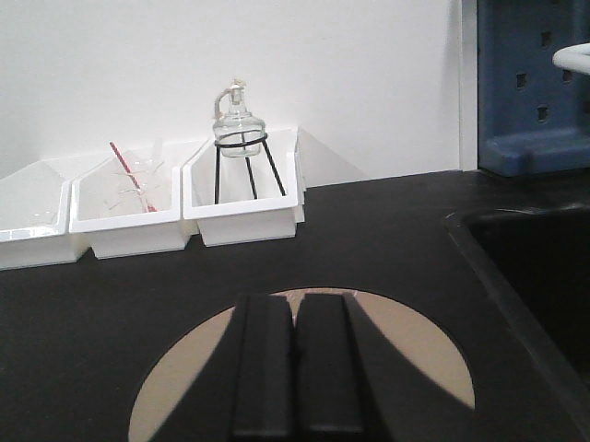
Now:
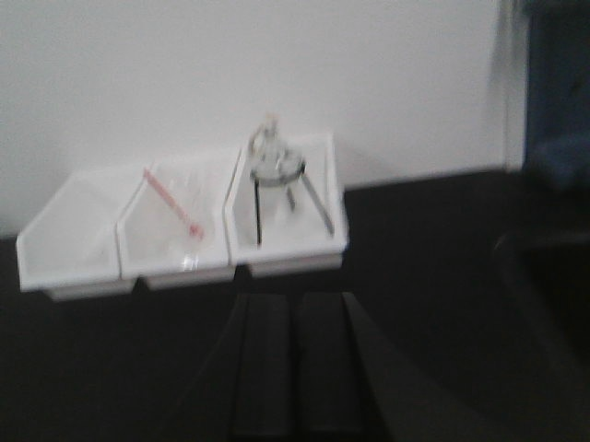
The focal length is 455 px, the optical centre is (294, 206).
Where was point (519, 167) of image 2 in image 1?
[474, 167]
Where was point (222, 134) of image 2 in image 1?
[191, 123]
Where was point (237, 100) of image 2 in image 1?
[208, 89]
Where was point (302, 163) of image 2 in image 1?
[265, 133]
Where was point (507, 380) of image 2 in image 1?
[453, 304]
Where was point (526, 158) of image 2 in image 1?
[479, 155]
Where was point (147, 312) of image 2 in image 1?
[90, 272]
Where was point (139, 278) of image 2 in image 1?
[87, 245]
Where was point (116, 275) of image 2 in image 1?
[62, 232]
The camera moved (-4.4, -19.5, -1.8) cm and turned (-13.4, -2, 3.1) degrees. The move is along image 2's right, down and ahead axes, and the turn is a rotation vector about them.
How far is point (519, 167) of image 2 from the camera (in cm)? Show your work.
Same point in image 1: (474, 167)
Lens distortion: small
Without the rotation = (474, 167) rotated by (13.4, 2, -3.1) degrees = (497, 43)
Disparity in y = 43 - 167 = -124 px
Pixels from centre = 43 - 206 = -163 px
Depth = (focal length × move down - pixels from centre × move ahead) / disparity = (455 × (-19.5) - (-163) × (-1.8)) / (-124) = (-8872.5 - 293.4) / (-124) = -9165.9 / (-124) = 73.9 cm
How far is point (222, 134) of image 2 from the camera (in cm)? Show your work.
Same point in image 1: (191, 123)
Lens distortion: small
Without the rotation = (191, 123) rotated by (13.4, 2, -3.1) degrees = (193, 13)
Disparity in y = 13 - 134 = -121 px
Pixels from centre = 13 - 206 = -193 px
Depth = (focal length × move down - pixels from centre × move ahead) / disparity = (455 × (-19.5) - (-193) × (-1.8)) / (-121) = (-8872.5 - 347.4) / (-121) = -9219.9 / (-121) = 76.2 cm
